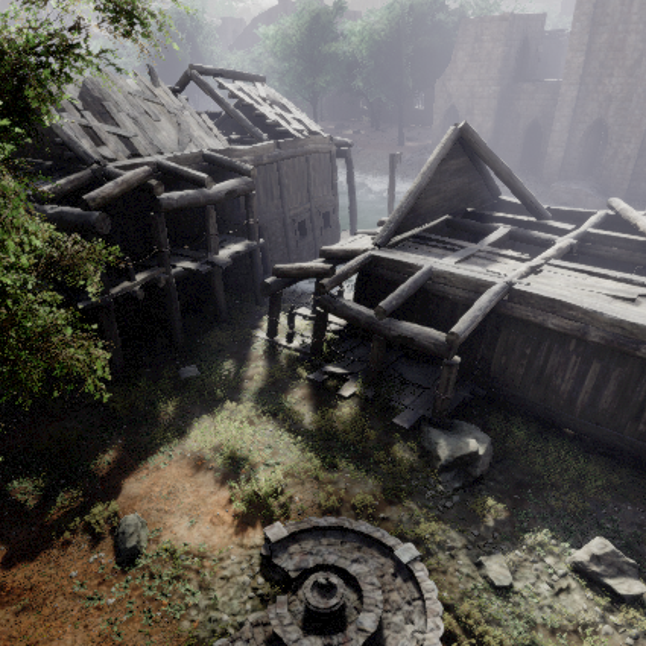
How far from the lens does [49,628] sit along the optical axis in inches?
322

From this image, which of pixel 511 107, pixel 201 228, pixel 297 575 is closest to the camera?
pixel 297 575

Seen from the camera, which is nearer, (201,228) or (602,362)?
(602,362)

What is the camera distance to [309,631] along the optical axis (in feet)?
25.4

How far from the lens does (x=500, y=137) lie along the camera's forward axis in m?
43.7

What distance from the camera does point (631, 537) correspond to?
33.7 ft

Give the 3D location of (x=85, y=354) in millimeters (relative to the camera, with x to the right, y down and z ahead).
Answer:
(-3233, 451, 6493)

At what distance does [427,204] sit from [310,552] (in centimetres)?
1316

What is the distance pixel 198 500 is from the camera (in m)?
11.0

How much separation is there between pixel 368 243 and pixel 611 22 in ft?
97.2

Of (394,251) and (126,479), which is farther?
(394,251)

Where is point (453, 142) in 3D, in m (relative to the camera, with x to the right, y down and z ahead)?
(4.42, -6.05, 17.74)

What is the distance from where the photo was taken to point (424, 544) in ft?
32.9

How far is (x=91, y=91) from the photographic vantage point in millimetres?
19025

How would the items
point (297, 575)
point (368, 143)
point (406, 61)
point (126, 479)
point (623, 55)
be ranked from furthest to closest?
point (368, 143) > point (406, 61) > point (623, 55) > point (126, 479) > point (297, 575)

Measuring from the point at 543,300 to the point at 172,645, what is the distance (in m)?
11.4

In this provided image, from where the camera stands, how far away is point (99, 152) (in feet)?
56.1

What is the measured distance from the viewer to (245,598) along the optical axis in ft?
28.9

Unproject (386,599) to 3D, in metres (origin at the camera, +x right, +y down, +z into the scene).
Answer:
(1.18, 5.12, 8.47)

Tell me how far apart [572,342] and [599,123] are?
107 feet

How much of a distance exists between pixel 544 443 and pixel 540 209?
10044 mm

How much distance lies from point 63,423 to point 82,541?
465 cm

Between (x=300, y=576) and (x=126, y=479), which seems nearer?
(x=300, y=576)
